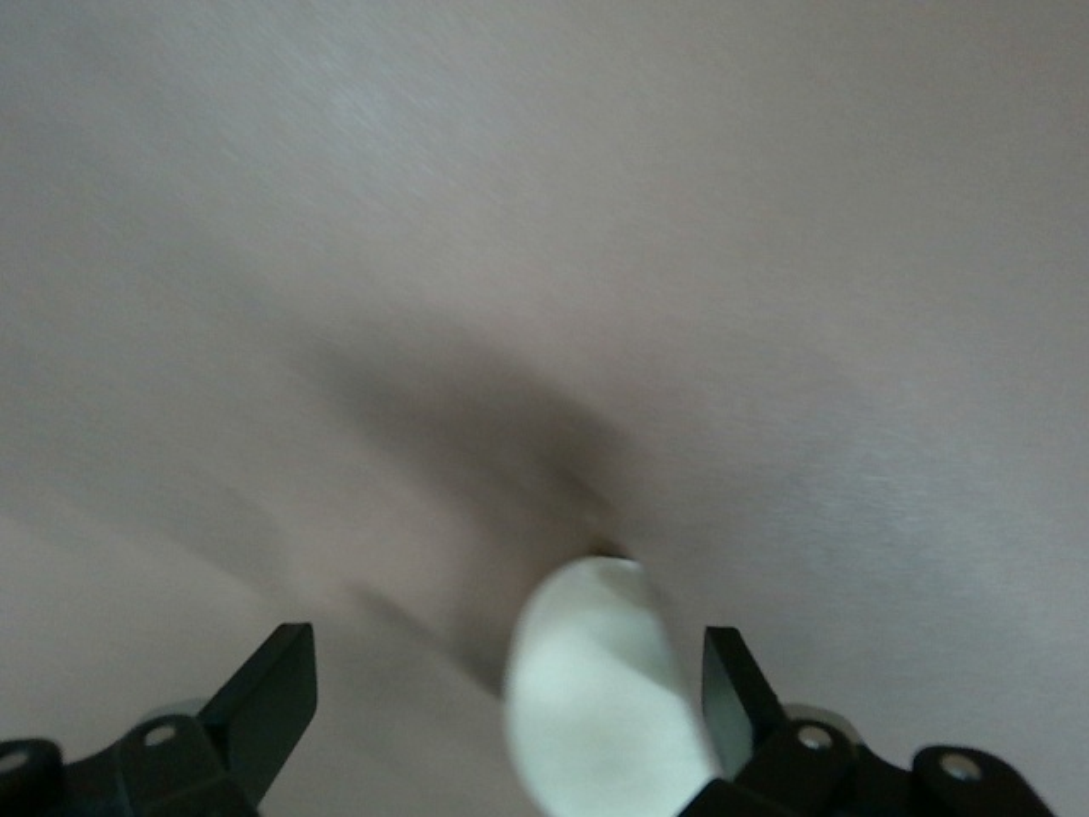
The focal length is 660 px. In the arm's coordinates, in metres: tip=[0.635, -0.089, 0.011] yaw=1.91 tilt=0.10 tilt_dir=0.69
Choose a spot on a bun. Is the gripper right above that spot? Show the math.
Bun: pixel (599, 690)
Spot straight below the gripper: (508, 665)
Error right in the picture ≈ 0.021 m
Error up in the picture ≈ 0.003 m
Picture right, in the arm's axes = (cos(yaw), sin(yaw)) = (cos(1.91), sin(1.91)) = (-0.333, 0.943)
Picture up, in the arm's axes = (-sin(yaw), cos(yaw)) = (-0.943, -0.333)
Move = error right × picture right + error up × picture up = 0.021 × (-0.333, 0.943) + 0.003 × (-0.943, -0.333) = (-0.010, 0.019) m
Target = tip + move = (0.635, -0.089) + (-0.010, 0.019) = (0.625, -0.070) m
Length of the move = √((-0.010)² + 0.019²) = 0.021 m
Lined up (within 0.02 m)? 0.021 ≥ 0.02, so no
